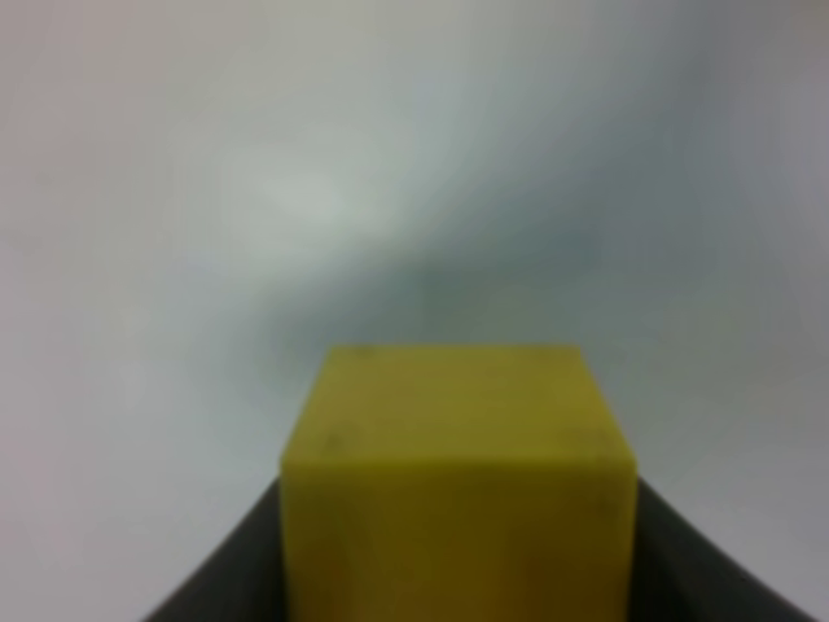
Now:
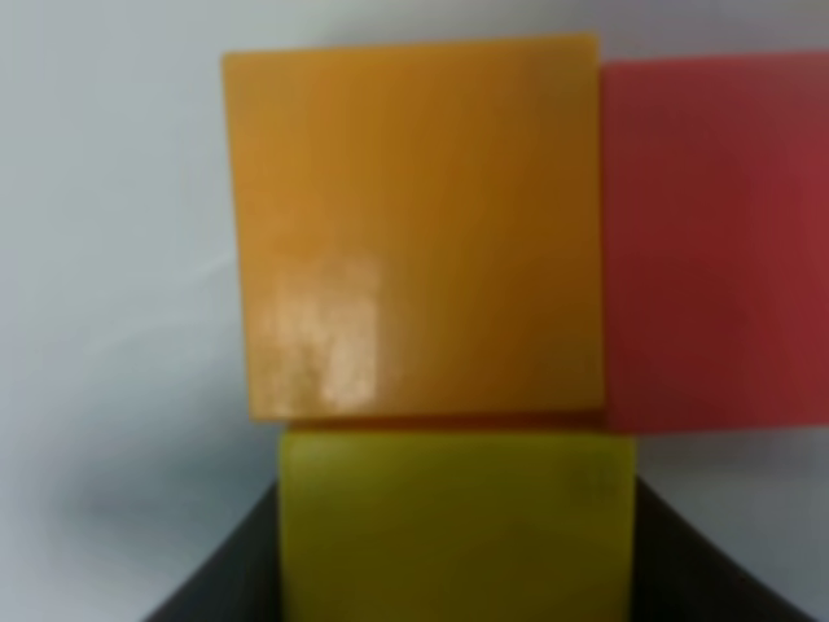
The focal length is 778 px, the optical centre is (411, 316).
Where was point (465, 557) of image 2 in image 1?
out of view
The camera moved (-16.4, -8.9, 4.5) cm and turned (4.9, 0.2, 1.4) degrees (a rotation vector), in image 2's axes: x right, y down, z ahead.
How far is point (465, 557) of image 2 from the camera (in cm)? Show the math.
In image 1: out of view, so can't triangulate
Depth ≈ 9.6 cm
